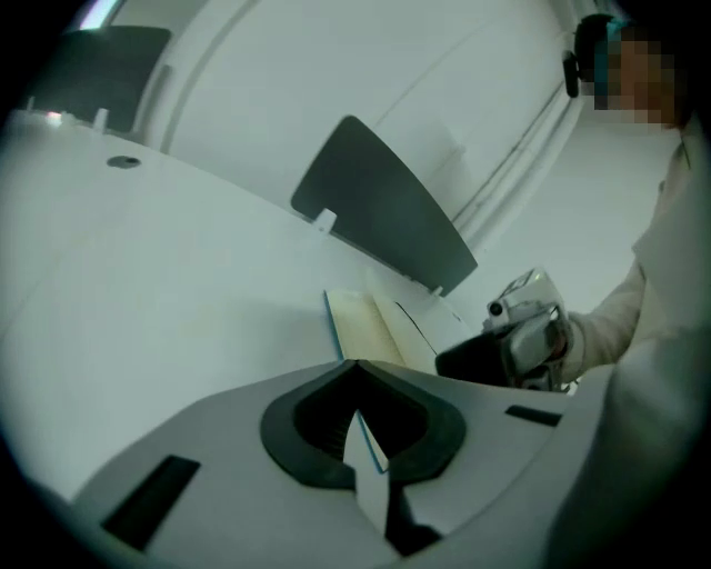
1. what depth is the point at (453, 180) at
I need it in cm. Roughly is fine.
Approx. 54 cm.
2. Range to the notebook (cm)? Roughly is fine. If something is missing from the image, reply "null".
Approx. 27 cm.
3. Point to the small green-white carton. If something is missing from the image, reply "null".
null
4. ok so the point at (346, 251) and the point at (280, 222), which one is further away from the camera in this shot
The point at (346, 251).
